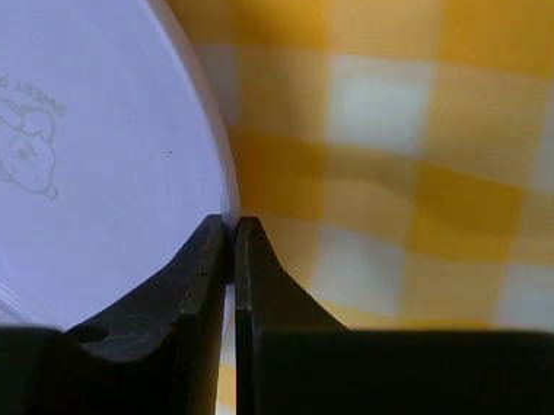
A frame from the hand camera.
[request] What's the depth to the point at (x=152, y=200) in m? Answer in a sentence.
[reply] The camera sees the point at (x=152, y=200) at a depth of 0.178 metres.
[request] Say the depth of the point at (x=61, y=223). [m] Tell me briefly.
[reply] The point at (x=61, y=223) is at a depth of 0.206 metres.
[request] Is the separation between the point at (x=481, y=130) and the camera under 0.09 metres?
[reply] no
[request] How much distance separates the camera from the point at (x=137, y=21) in m? Answer in a sentence.
[reply] The point at (x=137, y=21) has a depth from the camera of 0.147 metres.
[request] Tell me the distance from the viewpoint to the point at (x=124, y=290). [m] Answer in a sentence.
[reply] Relative to the camera, the point at (x=124, y=290) sits at a depth of 0.204 metres.
[request] Would you say the point at (x=142, y=302) or the point at (x=336, y=252) is farther from the camera? Answer in a sentence.
[reply] Comparing the point at (x=336, y=252) and the point at (x=142, y=302), the more distant object is the point at (x=336, y=252).
